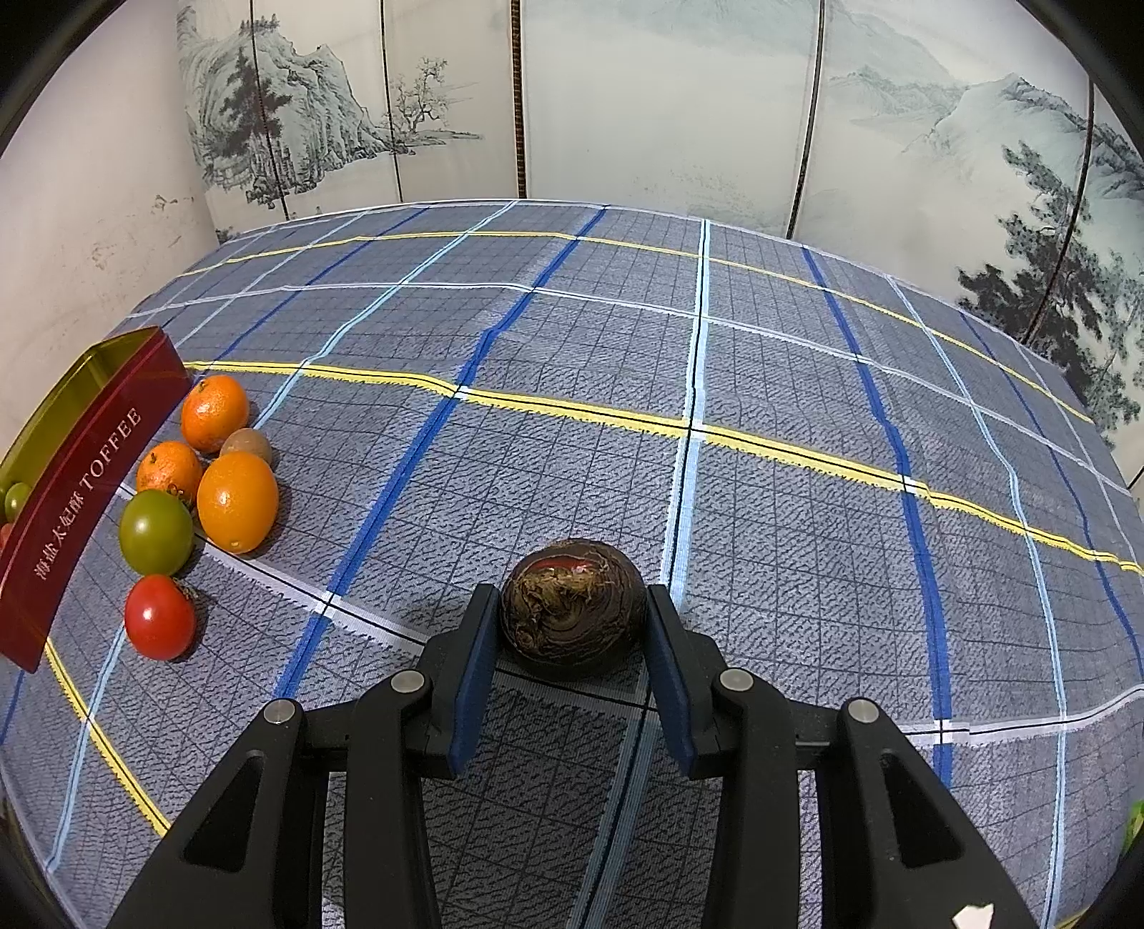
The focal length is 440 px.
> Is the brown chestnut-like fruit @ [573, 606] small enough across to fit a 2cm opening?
no
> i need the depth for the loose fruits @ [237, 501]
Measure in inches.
4.8in
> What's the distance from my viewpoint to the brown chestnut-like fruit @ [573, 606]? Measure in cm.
10.1cm
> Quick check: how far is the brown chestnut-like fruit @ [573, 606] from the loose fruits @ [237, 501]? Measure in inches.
4.7in
